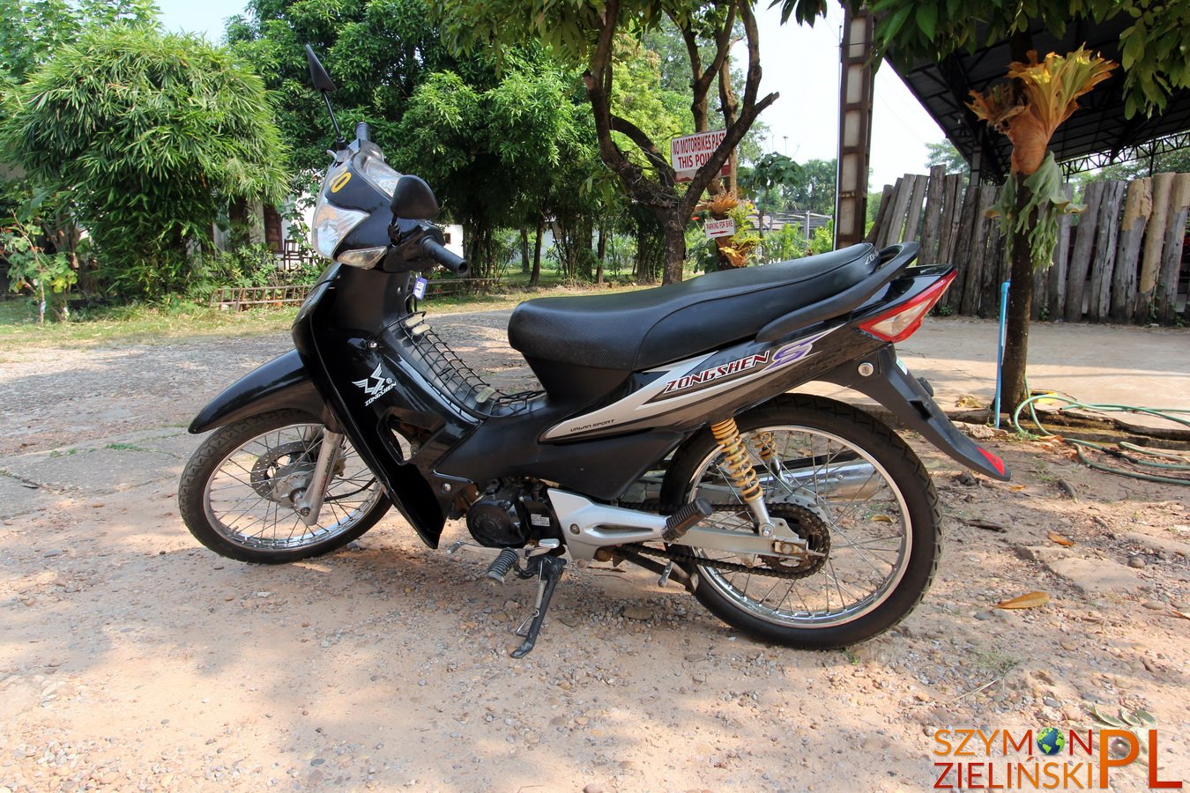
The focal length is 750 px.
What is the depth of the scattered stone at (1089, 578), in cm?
270.5
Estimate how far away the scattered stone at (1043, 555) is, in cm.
289.6
